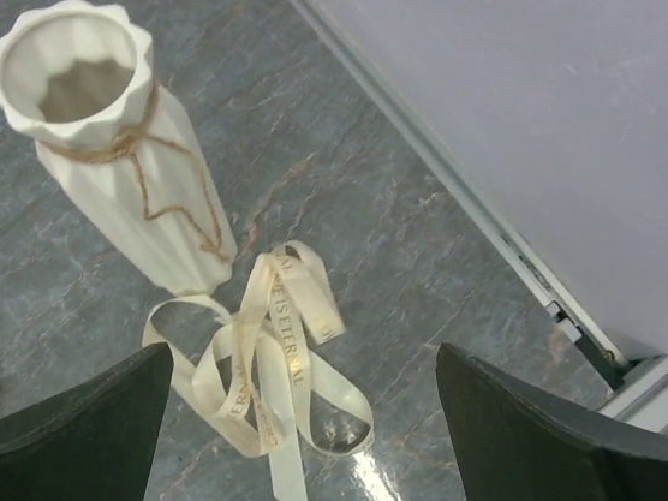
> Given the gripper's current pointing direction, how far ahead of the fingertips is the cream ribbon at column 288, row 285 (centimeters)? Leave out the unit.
19.1
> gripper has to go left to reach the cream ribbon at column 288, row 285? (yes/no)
Yes.
